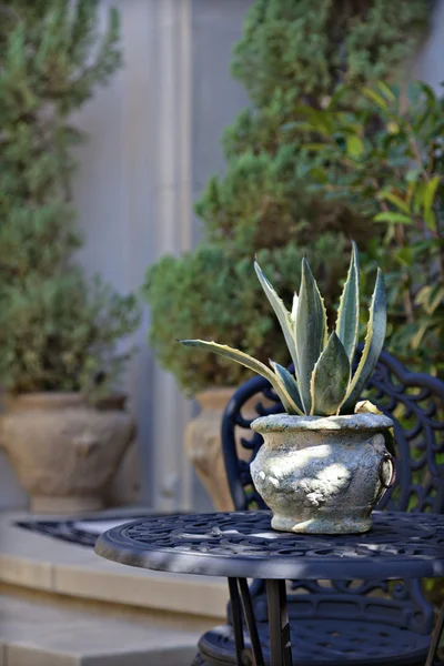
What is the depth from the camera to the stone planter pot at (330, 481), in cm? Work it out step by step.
Edge pixels: (250, 473), (394, 473)
True size parallel to the image plane ≈ 22.8 cm
Size in pixels = 394 − 250 = 144 px
Focal length ≈ 1060 px
Distance from the camera = focal length × true size ÷ size in pixels = 1060 × 22.8 ÷ 144 = 167.8 cm
